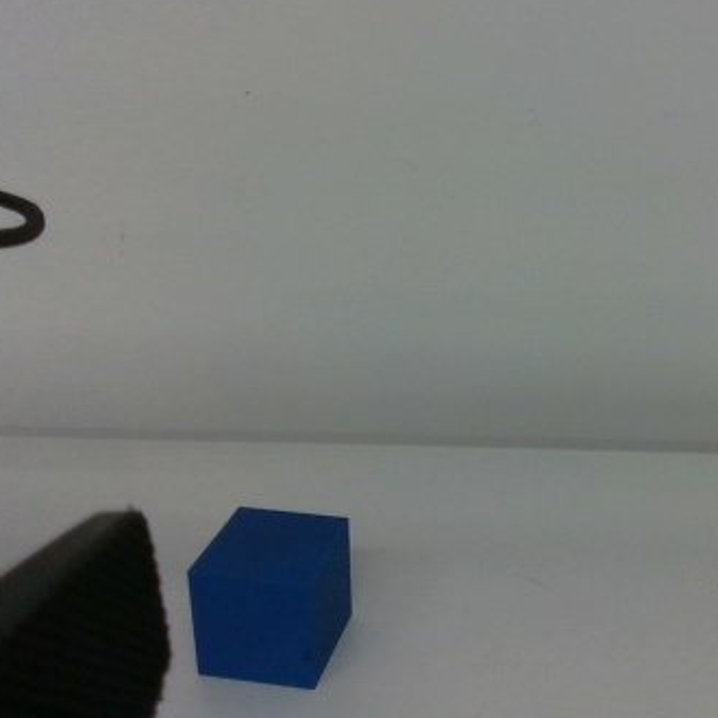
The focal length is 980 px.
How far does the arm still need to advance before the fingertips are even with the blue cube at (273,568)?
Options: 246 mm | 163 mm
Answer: 246 mm
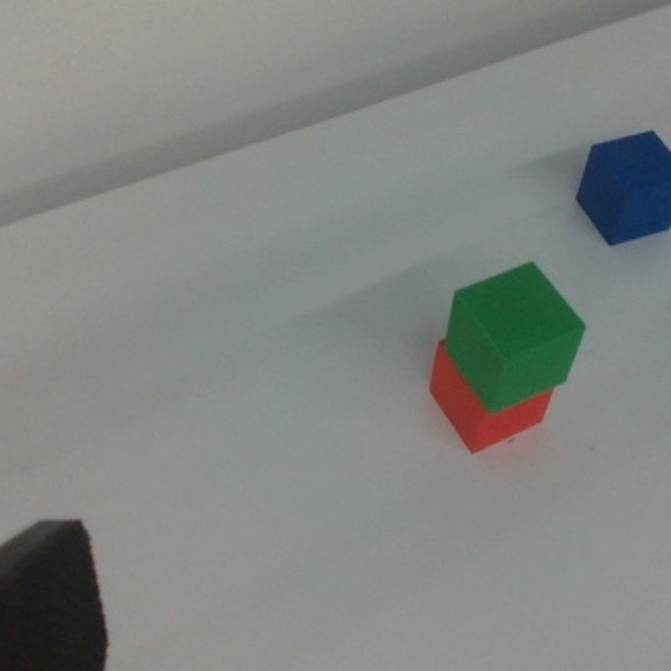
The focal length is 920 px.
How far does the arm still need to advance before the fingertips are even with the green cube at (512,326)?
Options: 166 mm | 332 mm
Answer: 332 mm
